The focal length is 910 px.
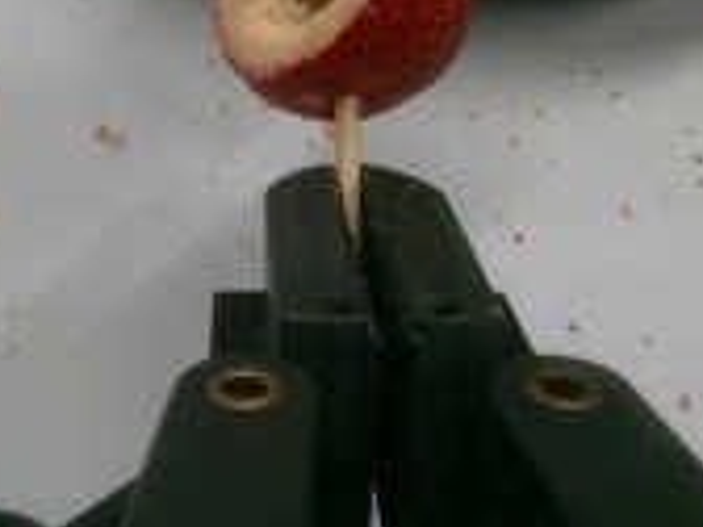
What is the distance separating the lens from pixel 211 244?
0.457ft

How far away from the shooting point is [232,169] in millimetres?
147

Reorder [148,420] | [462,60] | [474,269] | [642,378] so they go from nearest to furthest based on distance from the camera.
[474,269] < [148,420] < [642,378] < [462,60]

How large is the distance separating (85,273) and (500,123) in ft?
0.257

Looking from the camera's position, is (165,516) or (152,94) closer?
(165,516)

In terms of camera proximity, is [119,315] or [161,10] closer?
[119,315]

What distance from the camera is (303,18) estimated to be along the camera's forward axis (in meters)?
0.093

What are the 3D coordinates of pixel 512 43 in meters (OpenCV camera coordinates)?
(0.031, -0.043, 0.176)

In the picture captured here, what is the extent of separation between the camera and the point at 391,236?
91mm

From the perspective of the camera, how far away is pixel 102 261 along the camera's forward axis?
0.133 meters

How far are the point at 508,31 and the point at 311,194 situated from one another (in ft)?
0.303

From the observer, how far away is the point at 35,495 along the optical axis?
4.51 inches

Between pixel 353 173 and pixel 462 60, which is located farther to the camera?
pixel 462 60

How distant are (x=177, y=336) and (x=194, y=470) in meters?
0.069

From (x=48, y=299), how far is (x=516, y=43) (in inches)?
4.00

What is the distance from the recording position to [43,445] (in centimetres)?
11.8

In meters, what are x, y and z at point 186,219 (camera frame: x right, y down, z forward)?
(-0.026, -0.007, 0.140)

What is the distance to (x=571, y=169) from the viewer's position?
16.3cm

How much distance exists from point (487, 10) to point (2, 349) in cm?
11.3

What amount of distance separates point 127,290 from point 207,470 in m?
0.073

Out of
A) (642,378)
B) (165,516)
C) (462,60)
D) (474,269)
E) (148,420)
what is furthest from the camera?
(462,60)

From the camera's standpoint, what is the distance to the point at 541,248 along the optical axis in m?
0.152

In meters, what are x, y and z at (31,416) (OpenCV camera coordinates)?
(-0.043, 0.021, 0.120)
